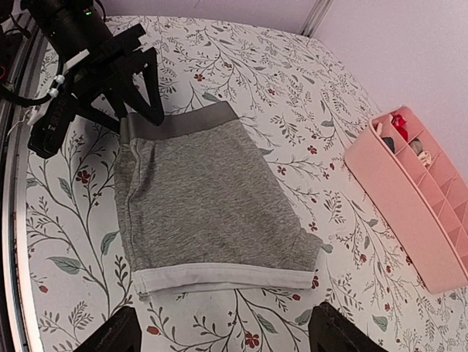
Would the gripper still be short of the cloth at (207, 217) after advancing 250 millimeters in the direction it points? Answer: No
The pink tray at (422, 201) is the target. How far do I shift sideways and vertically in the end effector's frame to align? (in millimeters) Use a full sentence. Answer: To line the gripper up with the pink tray at (422, 201) in its own frame, it should move 270 millimeters right and 54 millimeters down.
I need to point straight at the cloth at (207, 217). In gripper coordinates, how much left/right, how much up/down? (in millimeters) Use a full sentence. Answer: Aligning the claw with the cloth at (207, 217) in gripper coordinates takes 15 millimeters left and 54 millimeters down.
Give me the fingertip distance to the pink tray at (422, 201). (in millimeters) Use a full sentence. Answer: From the end effector fingertips to the pink tray it is 331 millimeters.
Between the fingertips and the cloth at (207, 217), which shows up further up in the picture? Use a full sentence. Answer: The cloth at (207, 217) is further up in the picture.
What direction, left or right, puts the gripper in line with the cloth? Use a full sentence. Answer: In this image, the cloth sits on the gripper's left.
